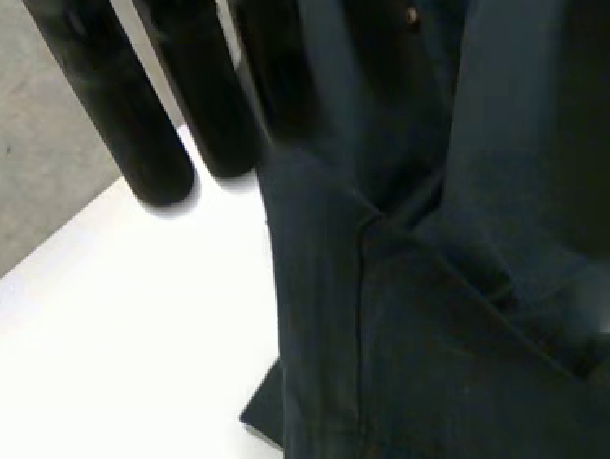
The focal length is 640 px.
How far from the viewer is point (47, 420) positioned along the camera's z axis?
411 millimetres

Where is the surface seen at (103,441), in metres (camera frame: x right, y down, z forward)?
(-0.112, 0.119, 0.364)

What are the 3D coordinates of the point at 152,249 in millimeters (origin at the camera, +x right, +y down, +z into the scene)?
(-123, 17, 531)

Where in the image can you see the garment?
(483, 454)

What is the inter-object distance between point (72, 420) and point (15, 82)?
1.447 ft

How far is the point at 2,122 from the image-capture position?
2.309 feet

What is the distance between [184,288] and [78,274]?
0.174 metres

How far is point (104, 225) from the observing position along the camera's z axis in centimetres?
66.4

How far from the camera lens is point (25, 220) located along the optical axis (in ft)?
2.424

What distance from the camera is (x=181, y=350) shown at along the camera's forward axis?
15.68 inches

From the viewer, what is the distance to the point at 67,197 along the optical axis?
755mm

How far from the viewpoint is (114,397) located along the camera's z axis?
0.394 meters

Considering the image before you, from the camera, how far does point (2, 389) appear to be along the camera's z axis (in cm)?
47.7
